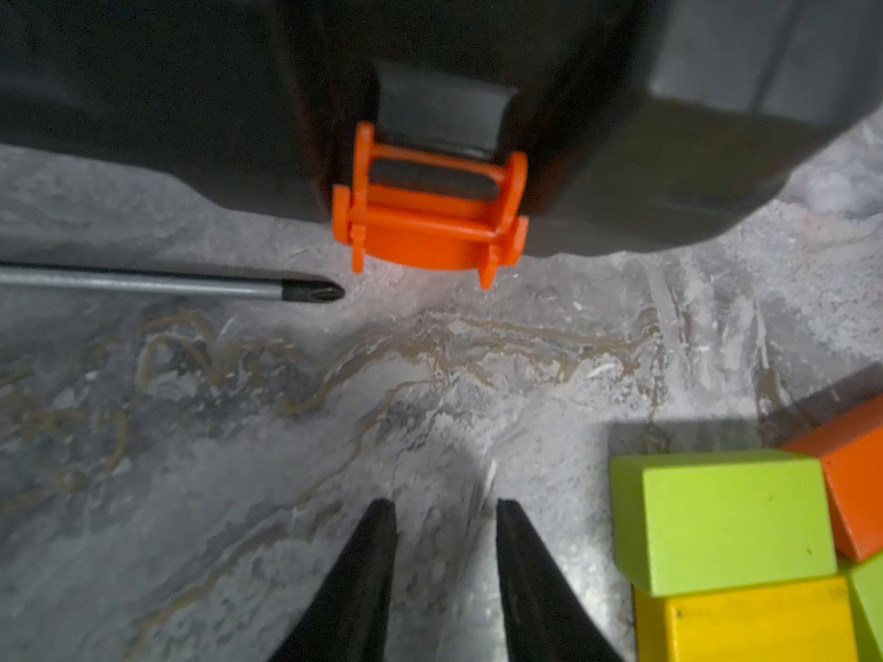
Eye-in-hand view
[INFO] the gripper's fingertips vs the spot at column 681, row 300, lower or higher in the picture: lower
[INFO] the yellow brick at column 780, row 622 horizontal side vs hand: right
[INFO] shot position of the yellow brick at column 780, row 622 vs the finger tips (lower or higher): lower
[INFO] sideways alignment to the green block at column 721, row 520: right 7.2 cm
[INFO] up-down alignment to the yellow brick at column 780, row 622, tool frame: down 2.3 cm
